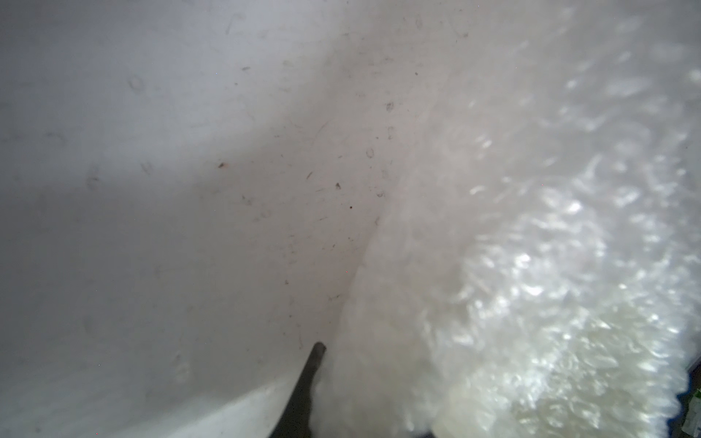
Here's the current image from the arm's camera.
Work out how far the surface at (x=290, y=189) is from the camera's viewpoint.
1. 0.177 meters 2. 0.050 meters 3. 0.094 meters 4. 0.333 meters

3.

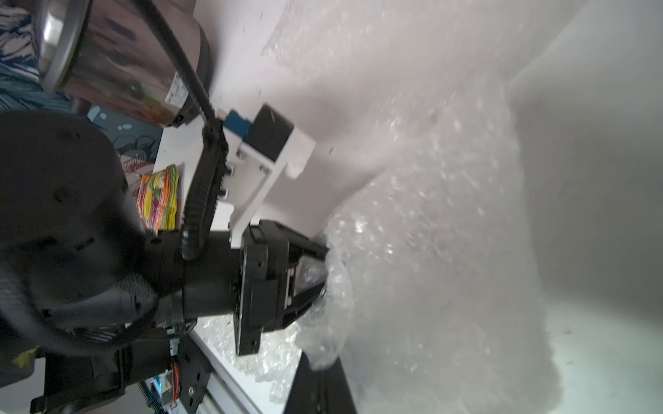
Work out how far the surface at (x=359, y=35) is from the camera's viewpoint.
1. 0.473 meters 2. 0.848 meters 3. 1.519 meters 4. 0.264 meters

4.

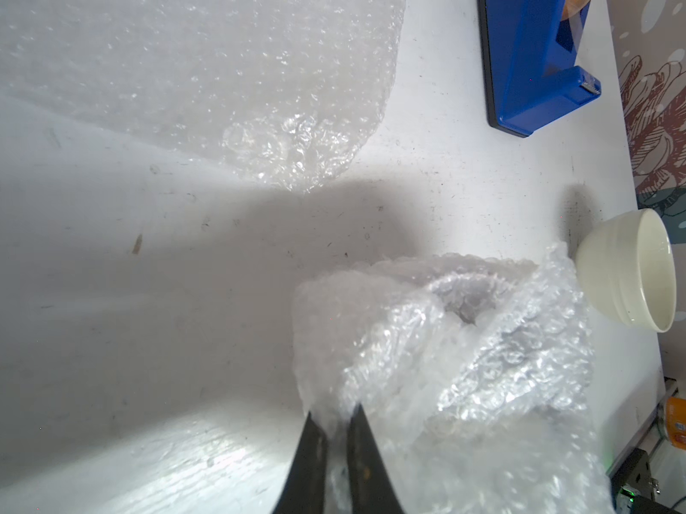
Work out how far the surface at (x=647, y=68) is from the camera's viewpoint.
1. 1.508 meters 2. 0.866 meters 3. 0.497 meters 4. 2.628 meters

3.

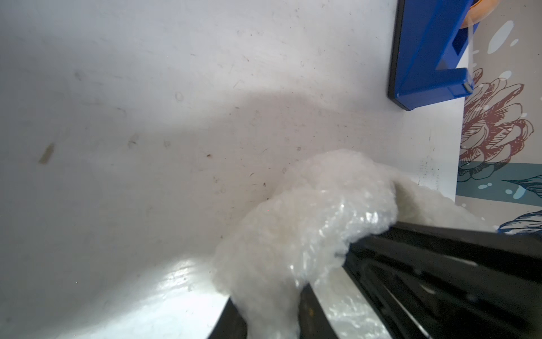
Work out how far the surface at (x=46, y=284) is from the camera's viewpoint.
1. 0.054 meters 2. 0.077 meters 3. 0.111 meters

2.

